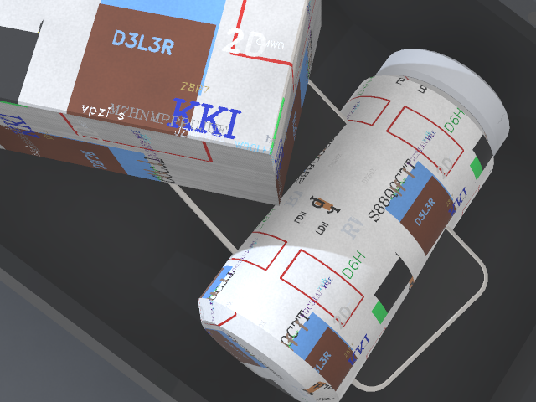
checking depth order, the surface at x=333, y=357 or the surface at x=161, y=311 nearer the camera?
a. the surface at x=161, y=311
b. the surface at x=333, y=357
b.

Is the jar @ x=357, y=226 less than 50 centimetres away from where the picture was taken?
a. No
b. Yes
b.

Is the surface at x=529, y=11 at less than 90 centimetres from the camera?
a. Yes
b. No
a.

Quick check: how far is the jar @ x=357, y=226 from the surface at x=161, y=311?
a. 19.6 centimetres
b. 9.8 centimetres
b.

